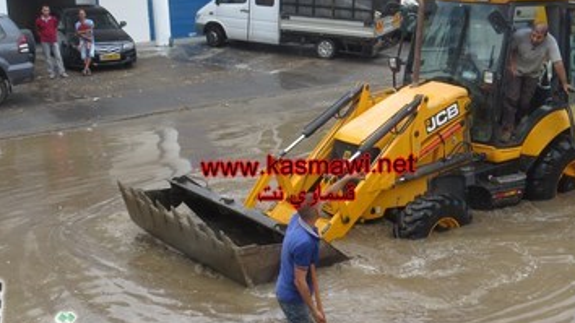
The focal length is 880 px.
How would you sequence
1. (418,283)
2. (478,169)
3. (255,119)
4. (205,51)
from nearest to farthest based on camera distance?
(418,283)
(478,169)
(255,119)
(205,51)

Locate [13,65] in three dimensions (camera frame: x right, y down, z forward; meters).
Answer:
(-5.24, -1.83, 17.02)

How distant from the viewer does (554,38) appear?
9.33m

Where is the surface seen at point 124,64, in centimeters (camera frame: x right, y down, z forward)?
(-381, -228, 2070)

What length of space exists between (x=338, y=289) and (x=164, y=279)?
1603mm

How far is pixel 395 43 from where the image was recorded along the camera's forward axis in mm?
22766

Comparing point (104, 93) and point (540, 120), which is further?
point (104, 93)

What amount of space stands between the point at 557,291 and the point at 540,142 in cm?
221

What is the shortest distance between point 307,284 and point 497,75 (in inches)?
138

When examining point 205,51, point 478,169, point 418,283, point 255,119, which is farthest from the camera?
point 205,51

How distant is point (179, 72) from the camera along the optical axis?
808 inches

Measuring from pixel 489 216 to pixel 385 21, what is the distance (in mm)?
12730

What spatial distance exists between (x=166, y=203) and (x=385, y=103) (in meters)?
2.47

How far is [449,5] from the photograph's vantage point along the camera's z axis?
366 inches

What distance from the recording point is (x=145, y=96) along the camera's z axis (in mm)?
18033

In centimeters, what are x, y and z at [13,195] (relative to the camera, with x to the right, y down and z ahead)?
(-345, 43, 1117)

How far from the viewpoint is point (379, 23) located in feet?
69.1

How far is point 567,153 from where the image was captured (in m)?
9.58

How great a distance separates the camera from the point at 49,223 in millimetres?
9874

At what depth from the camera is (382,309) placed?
7203 millimetres

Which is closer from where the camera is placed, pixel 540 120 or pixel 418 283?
pixel 418 283

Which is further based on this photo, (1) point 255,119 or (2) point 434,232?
(1) point 255,119

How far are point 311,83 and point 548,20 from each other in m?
10.4
